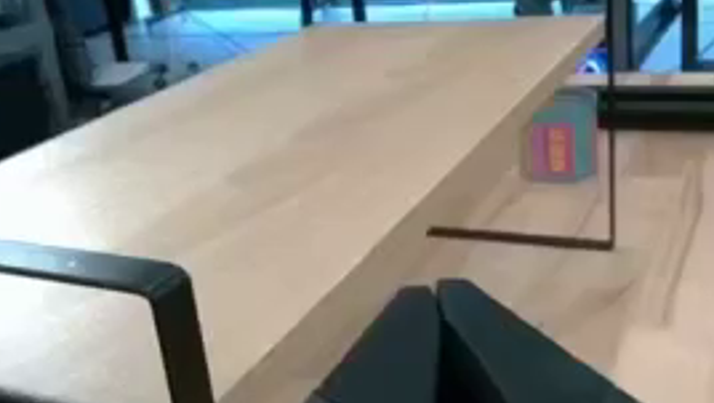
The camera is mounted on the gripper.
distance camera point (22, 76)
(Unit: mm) 3444 mm
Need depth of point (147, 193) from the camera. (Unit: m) 0.301 m
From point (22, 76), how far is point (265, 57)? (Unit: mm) 3251 mm
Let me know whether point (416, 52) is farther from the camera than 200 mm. yes
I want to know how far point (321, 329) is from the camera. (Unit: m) 0.213 m
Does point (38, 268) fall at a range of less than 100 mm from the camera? no
